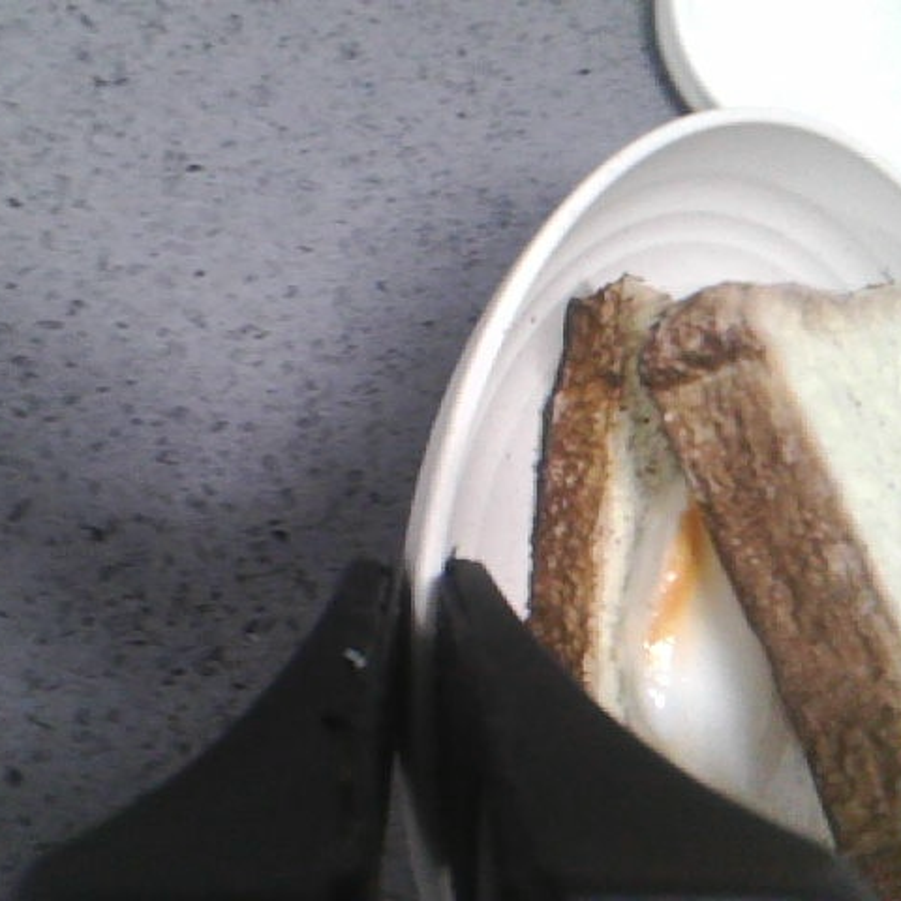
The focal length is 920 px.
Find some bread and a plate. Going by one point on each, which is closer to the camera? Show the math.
Bread: pixel (838, 427), depth ≈ 15.9 cm
Plate: pixel (755, 196), depth ≈ 18.0 cm
Depths: 15.9 < 18.0
Closer: bread
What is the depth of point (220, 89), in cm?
18.7
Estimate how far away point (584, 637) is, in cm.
16.2
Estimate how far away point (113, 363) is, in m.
0.166
